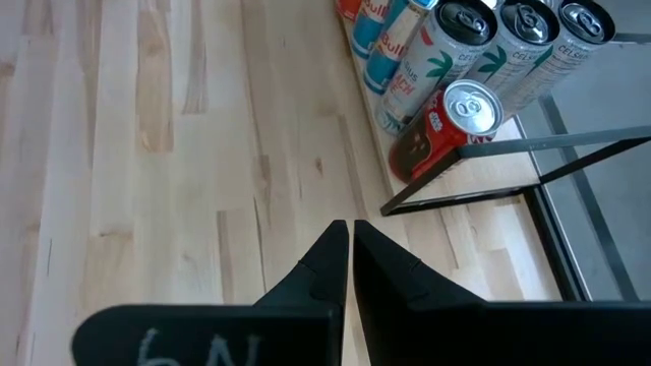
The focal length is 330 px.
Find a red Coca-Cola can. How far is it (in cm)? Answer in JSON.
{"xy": [458, 121], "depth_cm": 26.6}
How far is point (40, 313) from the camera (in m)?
0.319
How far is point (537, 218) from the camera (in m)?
0.440
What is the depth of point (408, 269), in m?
0.070
